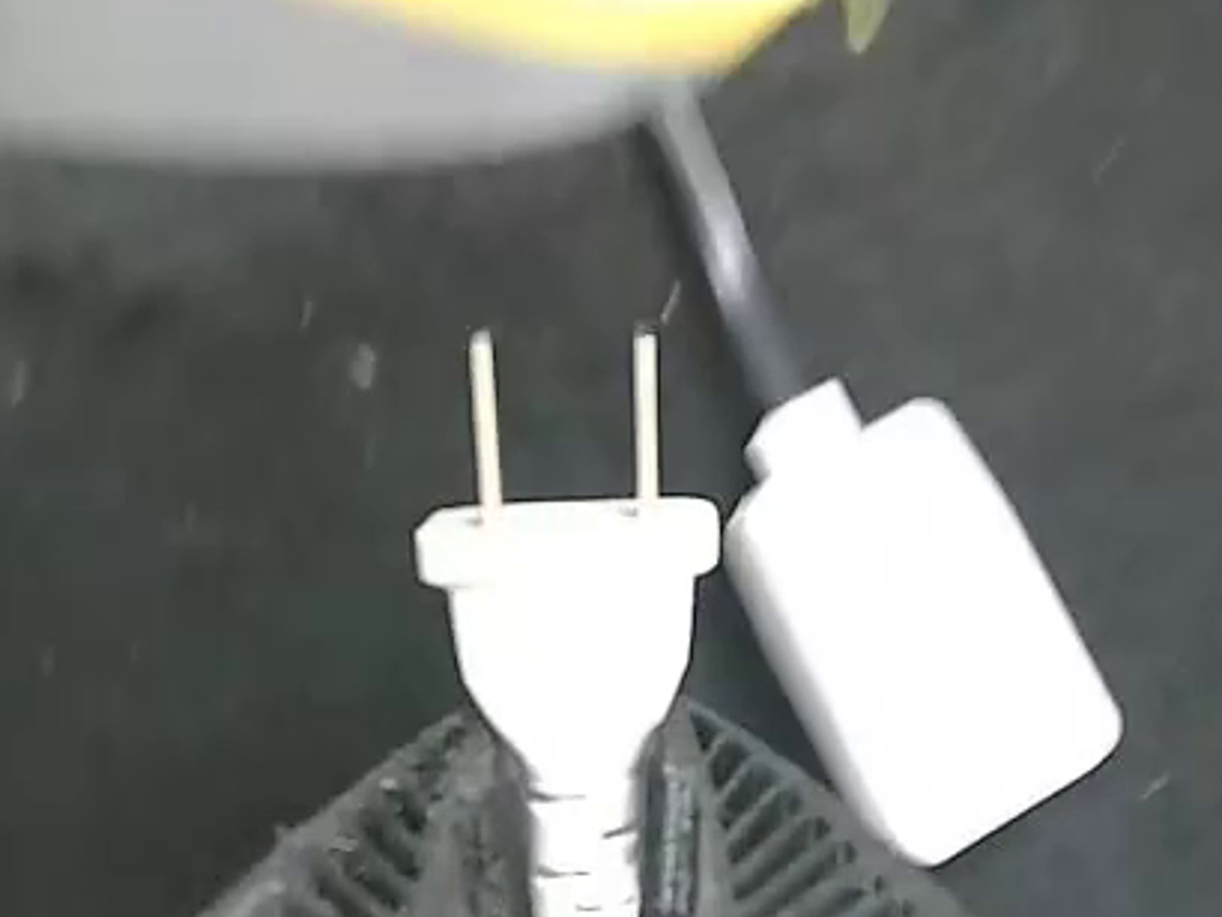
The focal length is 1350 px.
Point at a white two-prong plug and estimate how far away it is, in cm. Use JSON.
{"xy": [569, 589], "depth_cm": 11.0}
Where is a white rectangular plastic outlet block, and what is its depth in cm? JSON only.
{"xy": [915, 631], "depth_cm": 16.1}
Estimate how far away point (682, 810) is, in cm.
11.3
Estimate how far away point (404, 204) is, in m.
0.173
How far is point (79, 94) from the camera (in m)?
0.166
